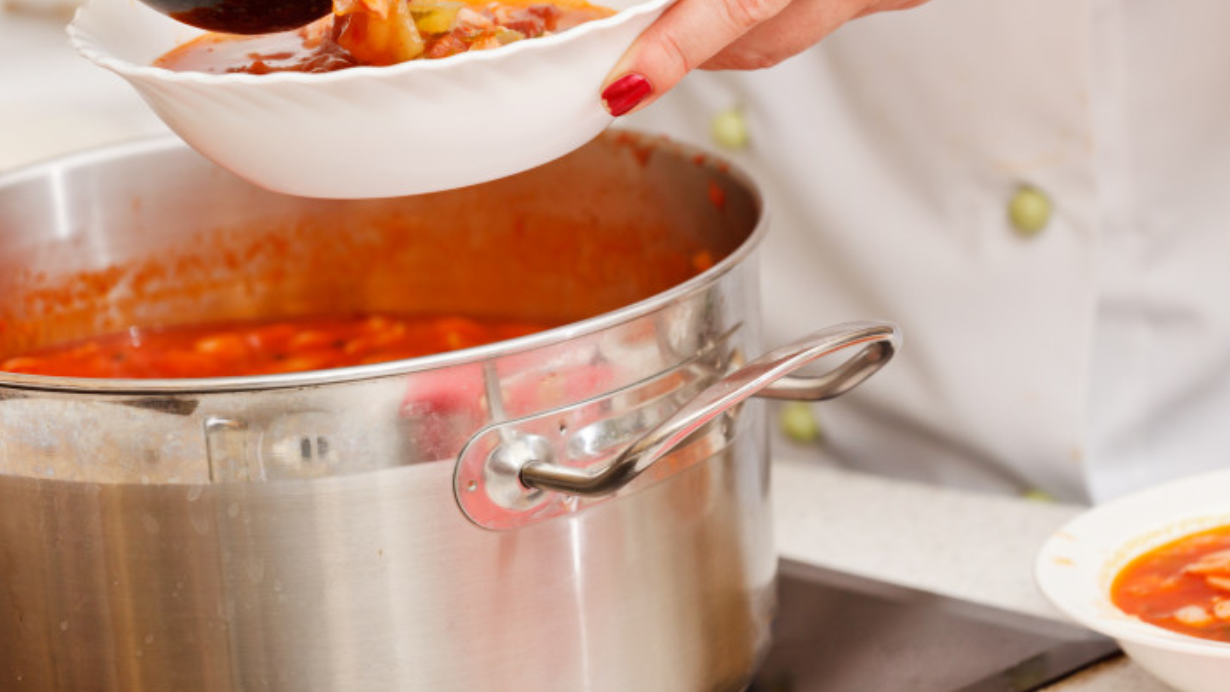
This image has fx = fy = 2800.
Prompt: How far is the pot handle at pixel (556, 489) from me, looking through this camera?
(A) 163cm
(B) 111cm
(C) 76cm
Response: C

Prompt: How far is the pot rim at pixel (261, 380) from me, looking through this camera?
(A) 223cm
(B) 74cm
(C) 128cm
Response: B

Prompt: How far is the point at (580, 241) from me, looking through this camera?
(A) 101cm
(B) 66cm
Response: A

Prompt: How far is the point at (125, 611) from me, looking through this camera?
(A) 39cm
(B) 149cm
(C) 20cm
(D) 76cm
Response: D

